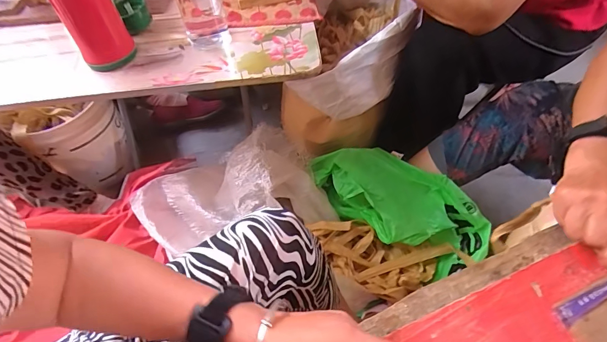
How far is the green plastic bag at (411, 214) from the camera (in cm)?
80.0
